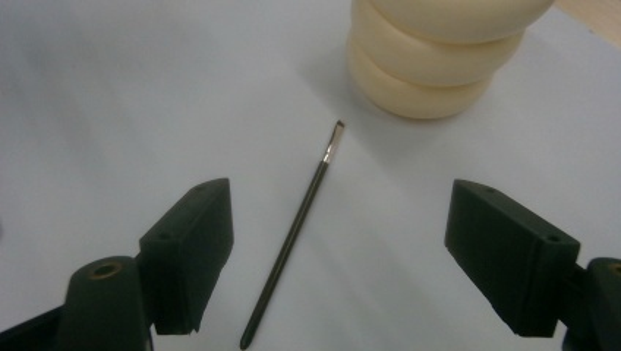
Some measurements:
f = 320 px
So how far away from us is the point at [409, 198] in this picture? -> About 20.3cm.
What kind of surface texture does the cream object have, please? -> Smooth, bulging horizontal rings.
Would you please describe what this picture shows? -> A thin, dark-handled brush lies on a pale surface between two black gripper fingers, with a rounded cream object standing near the top right.
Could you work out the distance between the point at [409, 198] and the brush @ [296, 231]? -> About 7.5cm.
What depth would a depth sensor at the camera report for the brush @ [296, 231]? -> About 19.2cm.
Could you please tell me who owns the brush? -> I can't tell from the photo.
